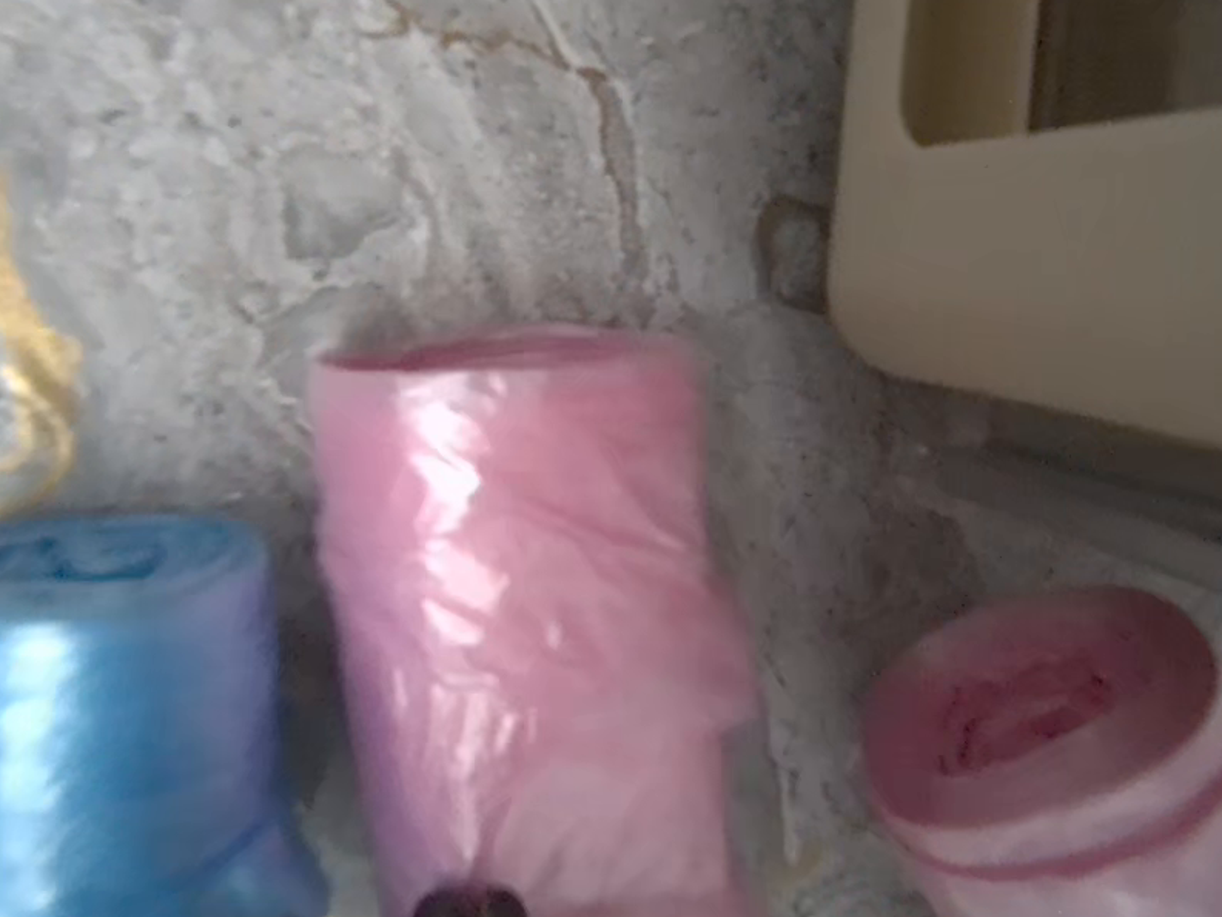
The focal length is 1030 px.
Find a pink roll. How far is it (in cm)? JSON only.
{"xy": [549, 683], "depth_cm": 9.4}
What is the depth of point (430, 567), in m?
0.09
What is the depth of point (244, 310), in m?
0.11
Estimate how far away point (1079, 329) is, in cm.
8.5
